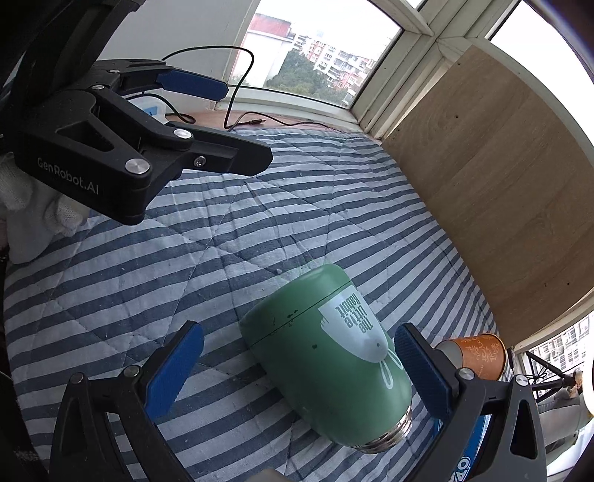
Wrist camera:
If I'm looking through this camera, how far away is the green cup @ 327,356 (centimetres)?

It's roughly 10.0 centimetres from the lens.

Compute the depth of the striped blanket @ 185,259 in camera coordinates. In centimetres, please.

Maybe 16.0 centimetres.

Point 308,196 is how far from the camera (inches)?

That's 10.2 inches.

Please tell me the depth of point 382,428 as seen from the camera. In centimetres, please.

It's about 9.2 centimetres away.

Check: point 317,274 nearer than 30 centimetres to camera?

Yes

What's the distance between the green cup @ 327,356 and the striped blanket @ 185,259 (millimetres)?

Around 125 millimetres.

